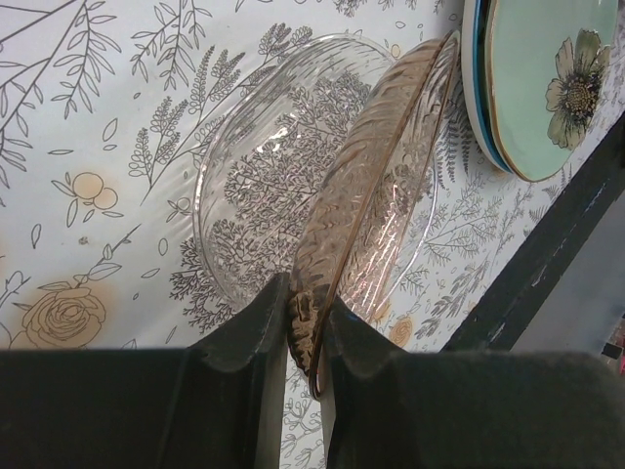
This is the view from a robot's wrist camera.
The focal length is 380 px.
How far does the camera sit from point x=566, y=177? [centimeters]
Roughly 41.8 cm.

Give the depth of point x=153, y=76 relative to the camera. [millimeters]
Close to 143 mm.

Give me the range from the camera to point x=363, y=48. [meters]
Looks like 0.201 m.

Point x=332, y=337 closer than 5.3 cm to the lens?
no

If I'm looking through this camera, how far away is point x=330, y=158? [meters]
I'd estimate 0.205 m.

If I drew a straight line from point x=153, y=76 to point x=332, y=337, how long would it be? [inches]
4.7 in or so.

